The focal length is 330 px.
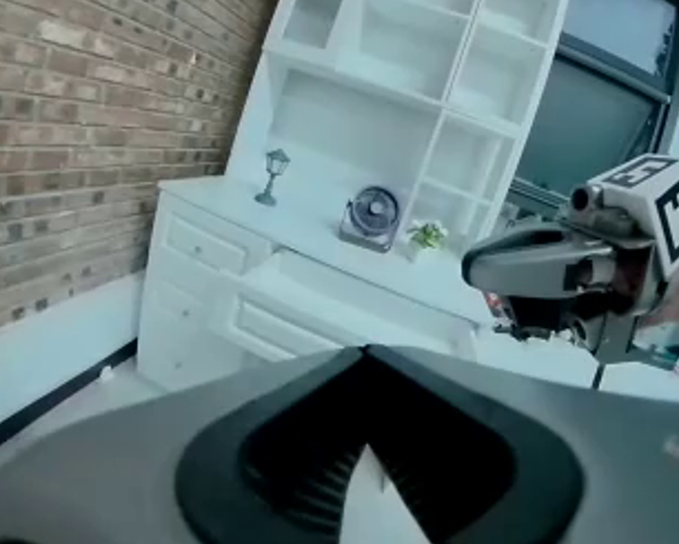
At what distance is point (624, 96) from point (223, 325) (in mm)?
2160

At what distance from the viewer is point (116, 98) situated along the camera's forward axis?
0.728 m

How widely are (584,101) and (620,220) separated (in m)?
1.835

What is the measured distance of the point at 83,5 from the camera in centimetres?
48.3

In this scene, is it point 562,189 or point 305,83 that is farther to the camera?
point 562,189

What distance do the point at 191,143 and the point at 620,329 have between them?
1.304 m

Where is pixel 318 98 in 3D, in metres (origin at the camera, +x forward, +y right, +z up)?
(1.295, -0.095, 0.733)

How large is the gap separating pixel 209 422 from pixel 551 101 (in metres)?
1.999

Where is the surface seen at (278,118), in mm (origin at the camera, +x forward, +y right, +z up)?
(1361, -278, 668)

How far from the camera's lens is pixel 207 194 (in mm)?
992

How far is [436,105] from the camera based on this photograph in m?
0.990

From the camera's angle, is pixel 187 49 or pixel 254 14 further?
pixel 254 14

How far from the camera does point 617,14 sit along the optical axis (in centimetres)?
115.2

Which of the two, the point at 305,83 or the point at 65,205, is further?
the point at 305,83

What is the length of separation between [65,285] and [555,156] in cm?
220.4

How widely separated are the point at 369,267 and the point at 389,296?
9.9cm

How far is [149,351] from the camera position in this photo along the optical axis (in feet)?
3.717

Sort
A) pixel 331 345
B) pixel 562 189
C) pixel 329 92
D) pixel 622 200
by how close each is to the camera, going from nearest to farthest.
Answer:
pixel 622 200 → pixel 331 345 → pixel 329 92 → pixel 562 189

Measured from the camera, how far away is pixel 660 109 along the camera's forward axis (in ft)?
4.053

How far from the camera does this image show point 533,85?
2.945 feet

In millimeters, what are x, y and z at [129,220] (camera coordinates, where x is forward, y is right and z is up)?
(1022, -705, 143)

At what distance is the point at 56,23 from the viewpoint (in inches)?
17.97

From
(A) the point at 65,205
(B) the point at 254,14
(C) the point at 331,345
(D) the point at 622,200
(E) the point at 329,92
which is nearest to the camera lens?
(D) the point at 622,200
